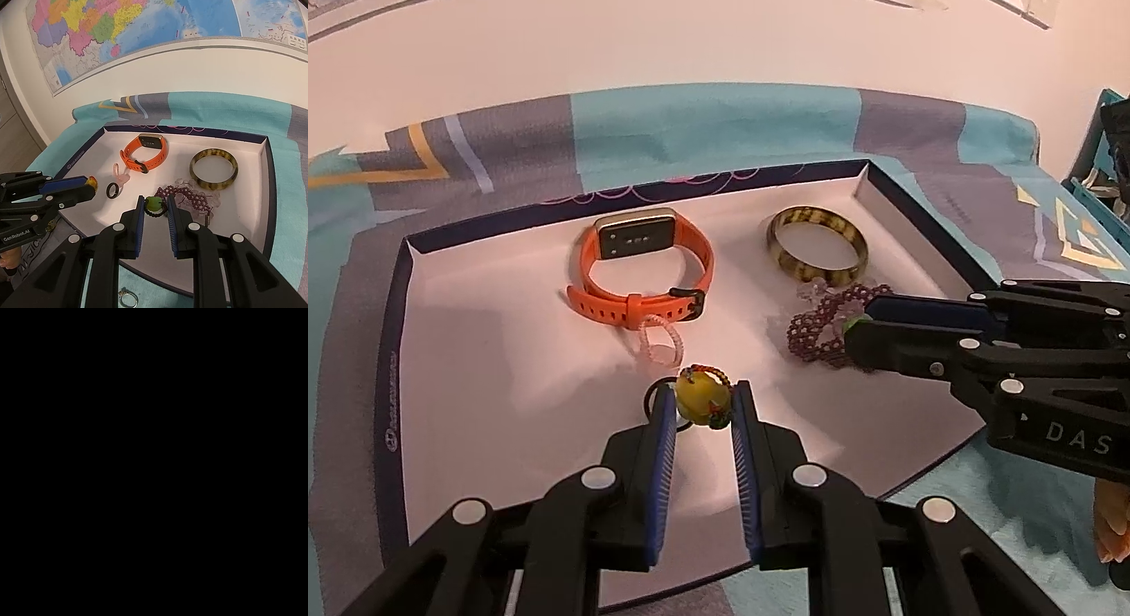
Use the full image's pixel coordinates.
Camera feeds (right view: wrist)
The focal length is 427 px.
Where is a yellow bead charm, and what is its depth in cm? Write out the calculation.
Pixel: (701, 395)
Edge pixels: (703, 364), (703, 426)
Apparent size = 426 - 364 = 62 px
True size ≈ 1.9 cm
Depth = focal length × true size / apparent size = 427 × 1.9 / 62 = 13.1 cm
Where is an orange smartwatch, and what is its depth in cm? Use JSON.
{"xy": [641, 265], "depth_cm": 22.4}
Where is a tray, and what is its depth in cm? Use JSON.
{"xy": [475, 366], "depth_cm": 17.1}
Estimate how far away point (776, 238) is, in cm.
23.6
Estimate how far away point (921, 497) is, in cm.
14.7
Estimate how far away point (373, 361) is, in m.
0.163
